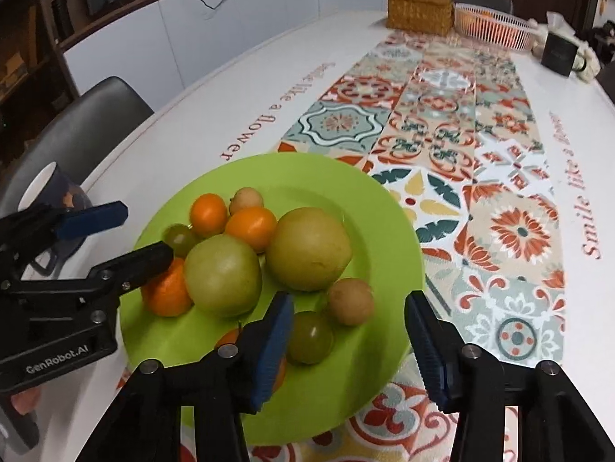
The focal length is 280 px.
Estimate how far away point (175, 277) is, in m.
0.148
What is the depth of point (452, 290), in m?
0.176
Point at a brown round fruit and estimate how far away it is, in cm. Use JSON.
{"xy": [351, 303], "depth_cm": 14.4}
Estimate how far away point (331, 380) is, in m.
0.131
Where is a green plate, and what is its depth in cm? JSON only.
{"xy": [316, 398], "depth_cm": 12.4}
